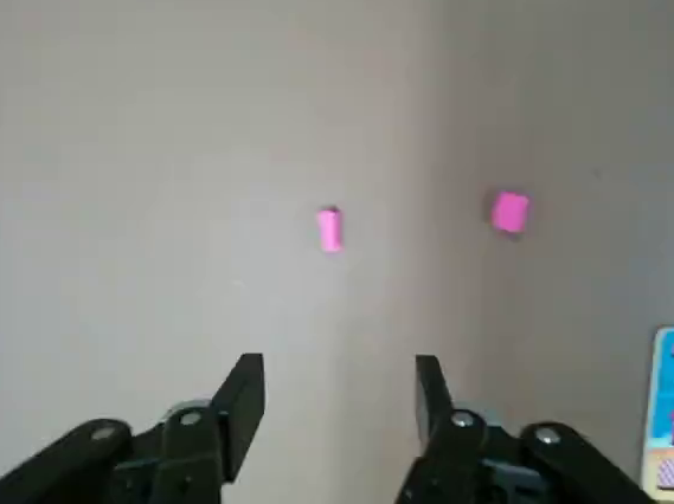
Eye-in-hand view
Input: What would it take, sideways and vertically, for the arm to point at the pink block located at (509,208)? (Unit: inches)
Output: right 5.2; up 1.3
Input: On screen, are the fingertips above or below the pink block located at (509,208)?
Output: below
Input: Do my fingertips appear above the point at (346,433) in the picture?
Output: yes
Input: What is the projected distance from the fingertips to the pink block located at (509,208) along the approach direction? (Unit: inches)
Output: 10.2
